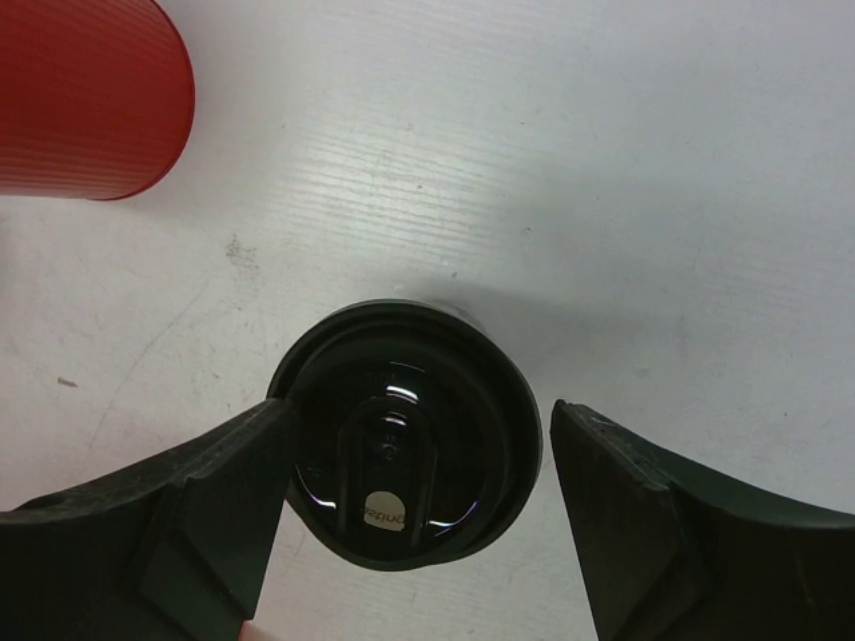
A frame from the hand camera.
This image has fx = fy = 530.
Is the red cup at (96, 72) positioned to the left or right of the gripper in this frame?
Answer: left
Along the tool's pointing axis, how far past the tip is the red cup at (96, 72)? Measure in m.
Answer: 0.113 metres
